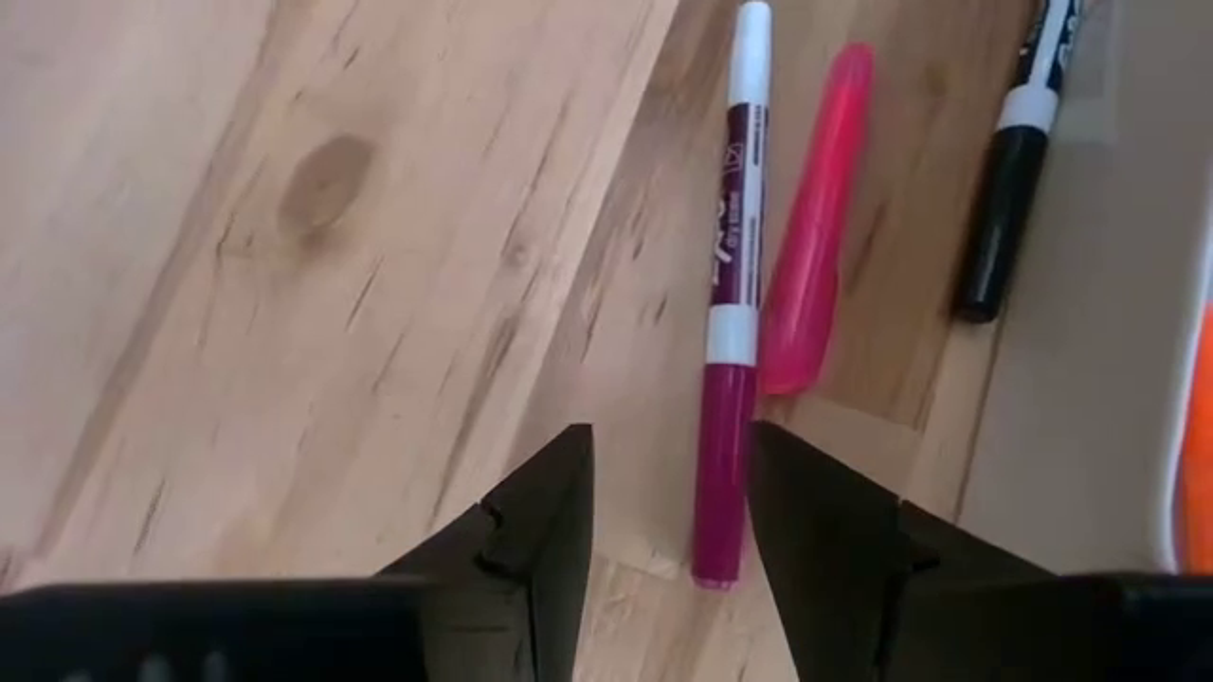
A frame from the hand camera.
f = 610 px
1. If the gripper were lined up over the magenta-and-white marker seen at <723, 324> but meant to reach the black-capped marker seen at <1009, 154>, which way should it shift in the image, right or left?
Right.
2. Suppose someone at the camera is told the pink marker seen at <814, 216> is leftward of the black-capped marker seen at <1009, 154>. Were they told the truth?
Yes.
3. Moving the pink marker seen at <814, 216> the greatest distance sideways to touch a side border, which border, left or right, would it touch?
Left.
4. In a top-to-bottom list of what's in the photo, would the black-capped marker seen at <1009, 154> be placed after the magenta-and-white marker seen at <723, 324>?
No.
